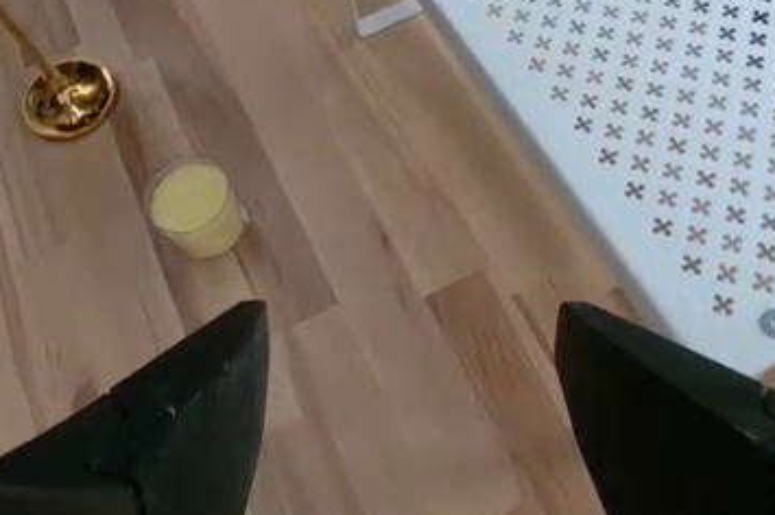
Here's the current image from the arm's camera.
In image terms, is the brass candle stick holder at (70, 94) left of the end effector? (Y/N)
Y.

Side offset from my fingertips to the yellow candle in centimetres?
10.0 cm to the left.

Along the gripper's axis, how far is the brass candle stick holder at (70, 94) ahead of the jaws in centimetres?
Roughly 38.5 cm.

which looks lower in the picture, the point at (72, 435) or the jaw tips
The point at (72, 435).

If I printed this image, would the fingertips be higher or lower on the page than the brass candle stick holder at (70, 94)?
Lower.

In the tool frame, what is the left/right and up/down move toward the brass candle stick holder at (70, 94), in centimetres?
20.7 cm to the left, then 4.1 cm down.

